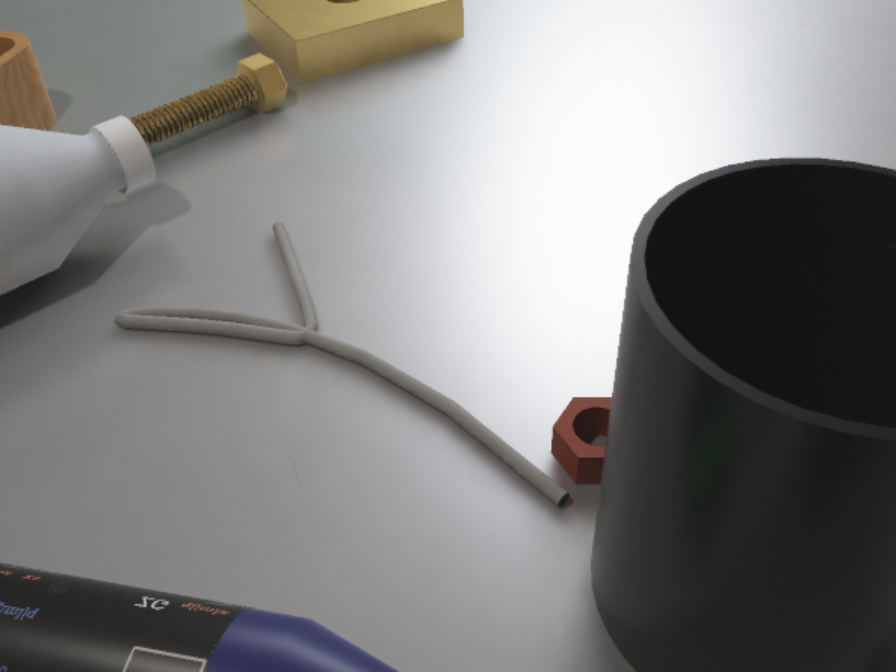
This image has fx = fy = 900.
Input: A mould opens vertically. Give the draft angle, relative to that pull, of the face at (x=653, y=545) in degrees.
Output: 0
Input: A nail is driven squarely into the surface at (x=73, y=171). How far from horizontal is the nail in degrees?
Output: 29
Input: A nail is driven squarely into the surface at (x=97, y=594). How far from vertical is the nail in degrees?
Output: 34
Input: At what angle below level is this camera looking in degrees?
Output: 43
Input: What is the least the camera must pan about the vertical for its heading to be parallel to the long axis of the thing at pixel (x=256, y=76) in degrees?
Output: 49
